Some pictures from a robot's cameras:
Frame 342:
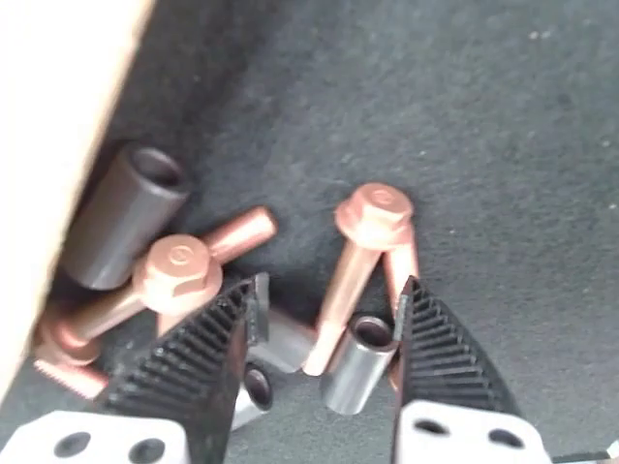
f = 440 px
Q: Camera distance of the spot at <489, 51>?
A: 101 mm
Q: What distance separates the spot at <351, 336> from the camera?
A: 137 mm
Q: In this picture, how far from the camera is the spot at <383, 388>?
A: 170 mm
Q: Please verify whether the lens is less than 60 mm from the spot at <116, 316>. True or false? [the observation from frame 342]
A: false
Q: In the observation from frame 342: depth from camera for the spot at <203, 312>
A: 110 mm
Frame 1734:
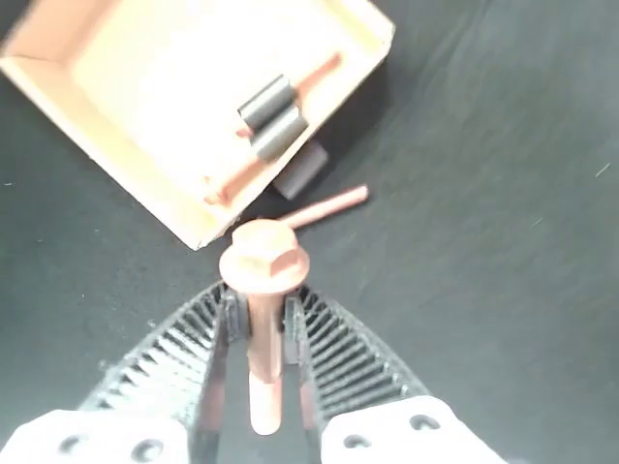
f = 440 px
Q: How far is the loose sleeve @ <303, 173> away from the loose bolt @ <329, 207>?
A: 26 mm
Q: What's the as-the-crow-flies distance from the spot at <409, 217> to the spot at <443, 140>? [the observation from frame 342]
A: 21 mm
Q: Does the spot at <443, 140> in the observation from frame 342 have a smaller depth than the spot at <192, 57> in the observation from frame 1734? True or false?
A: true
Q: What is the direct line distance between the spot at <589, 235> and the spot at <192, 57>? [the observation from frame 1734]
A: 256 mm
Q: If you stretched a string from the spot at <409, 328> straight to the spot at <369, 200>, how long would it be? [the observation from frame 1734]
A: 83 mm
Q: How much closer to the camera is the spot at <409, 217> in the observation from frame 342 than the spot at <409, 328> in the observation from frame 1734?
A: 161 mm
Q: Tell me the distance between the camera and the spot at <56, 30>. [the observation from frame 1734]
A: 254 mm
